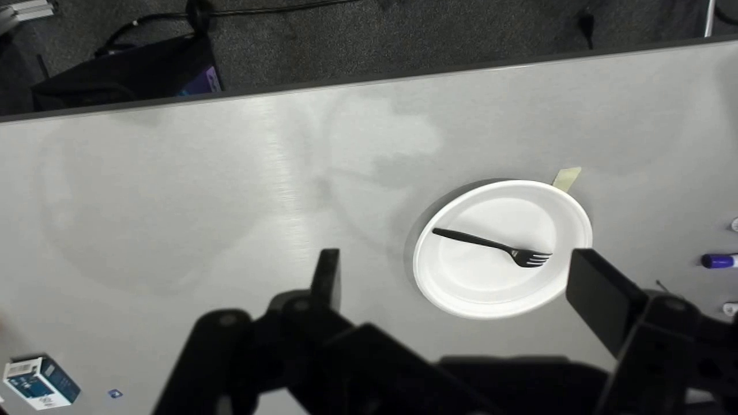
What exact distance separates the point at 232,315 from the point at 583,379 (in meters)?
0.084

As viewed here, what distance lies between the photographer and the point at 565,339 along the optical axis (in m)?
0.660

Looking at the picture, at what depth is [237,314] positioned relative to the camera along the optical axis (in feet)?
0.363

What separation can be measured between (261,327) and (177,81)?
3.088ft

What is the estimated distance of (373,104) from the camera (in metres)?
0.461

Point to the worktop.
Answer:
(230, 219)

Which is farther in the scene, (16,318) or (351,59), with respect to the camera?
(351,59)

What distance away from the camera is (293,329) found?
0.108m

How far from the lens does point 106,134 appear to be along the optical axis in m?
0.475

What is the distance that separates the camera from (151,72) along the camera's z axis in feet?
2.701

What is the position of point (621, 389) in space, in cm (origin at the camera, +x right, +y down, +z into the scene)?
(4.5, 3.3, 7.6)

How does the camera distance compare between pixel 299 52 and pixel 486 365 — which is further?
pixel 299 52

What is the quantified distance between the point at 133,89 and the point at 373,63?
0.651 metres

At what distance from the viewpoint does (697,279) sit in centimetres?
60.2

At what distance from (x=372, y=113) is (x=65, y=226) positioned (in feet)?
1.367

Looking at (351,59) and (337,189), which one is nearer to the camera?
(337,189)

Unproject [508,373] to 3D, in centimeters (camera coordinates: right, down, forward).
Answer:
(3.0, 3.6, 9.2)

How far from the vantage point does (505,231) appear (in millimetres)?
544

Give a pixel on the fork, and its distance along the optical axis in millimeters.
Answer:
(492, 245), 539 millimeters

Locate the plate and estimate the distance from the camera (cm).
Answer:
[513, 215], 53.0 cm
